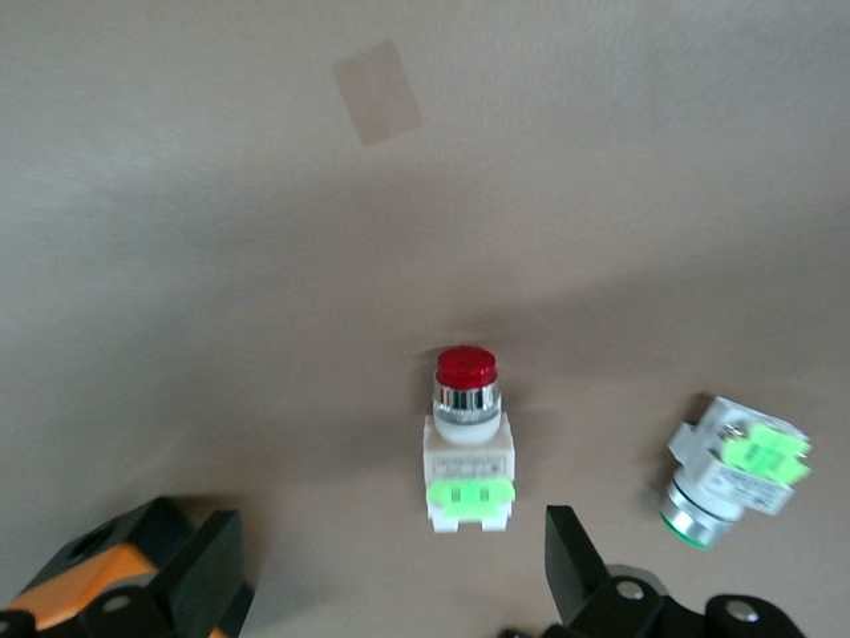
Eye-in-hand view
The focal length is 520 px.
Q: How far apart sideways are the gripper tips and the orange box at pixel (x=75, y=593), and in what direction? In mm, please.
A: 130 millimeters left
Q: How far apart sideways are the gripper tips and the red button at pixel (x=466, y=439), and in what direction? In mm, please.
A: 25 millimeters right
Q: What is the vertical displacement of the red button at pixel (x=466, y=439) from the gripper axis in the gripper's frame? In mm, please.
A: 13 millimeters up
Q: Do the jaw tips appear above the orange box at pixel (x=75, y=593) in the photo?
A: yes
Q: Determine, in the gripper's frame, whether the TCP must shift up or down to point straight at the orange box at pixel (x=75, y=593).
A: down
